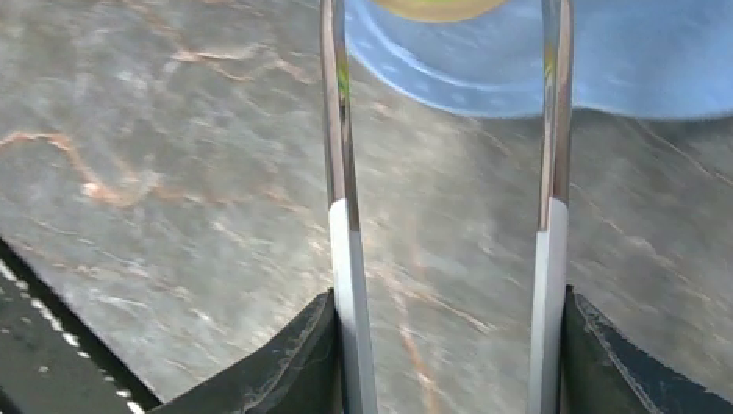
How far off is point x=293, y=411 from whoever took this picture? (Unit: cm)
9.2 centimetres.
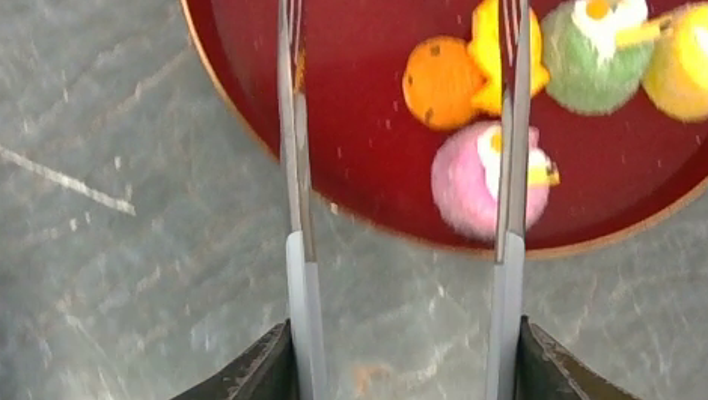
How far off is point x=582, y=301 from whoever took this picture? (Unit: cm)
31.3 centimetres.
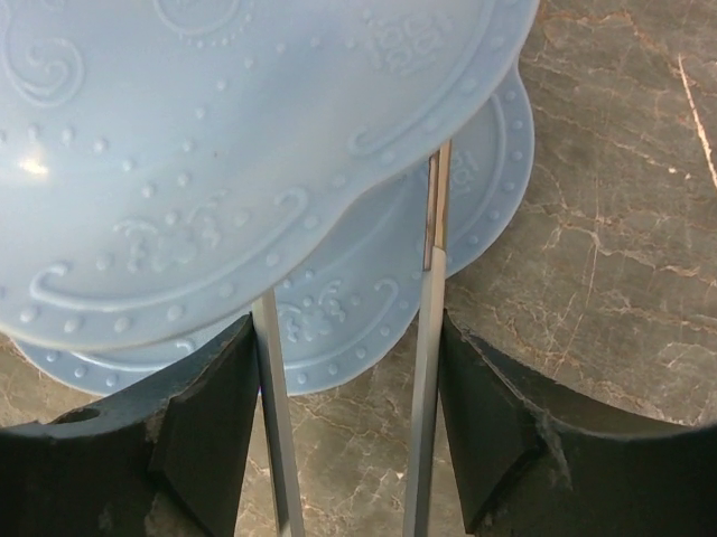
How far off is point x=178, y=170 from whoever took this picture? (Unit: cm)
10.0 centimetres.
